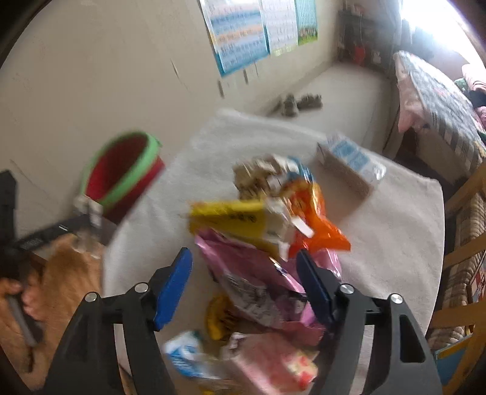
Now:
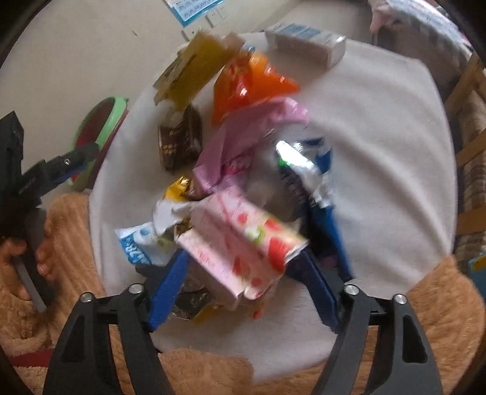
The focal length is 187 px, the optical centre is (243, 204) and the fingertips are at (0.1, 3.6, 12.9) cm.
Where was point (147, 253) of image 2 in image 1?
[195, 365]
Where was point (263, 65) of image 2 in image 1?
[320, 203]
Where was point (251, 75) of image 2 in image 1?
[309, 213]
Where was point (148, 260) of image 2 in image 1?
[196, 371]
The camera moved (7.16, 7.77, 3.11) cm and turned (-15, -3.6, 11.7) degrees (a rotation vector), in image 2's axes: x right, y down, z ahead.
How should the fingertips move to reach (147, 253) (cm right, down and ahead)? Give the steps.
Same point in image 1: (195, 365)
Lens distortion: too large to triangulate
Depth ~ 13.5 cm
Right of the camera ~ -7.9 cm
Down from the camera ~ 4.0 cm
From the fingertips = (right, down, depth) - fingertips = (-7.9, 4.0, 13.5) - (0.1, 3.6, 12.9) = (-8.0, 0.4, 0.6) cm
Between the fingers? no
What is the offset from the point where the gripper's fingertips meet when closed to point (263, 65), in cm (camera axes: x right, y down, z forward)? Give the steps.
Same point in image 1: (320, 203)
Lens distortion: too large to triangulate
Depth ~ 15.5 cm
Right of the camera ~ 2.1 cm
Down from the camera ~ -14.7 cm
From the fingertips = (right, down, depth) - fingertips = (2.1, -14.7, 15.5) - (0.1, 3.6, 12.9) = (2.0, -18.3, 2.6) cm
Between the fingers? no
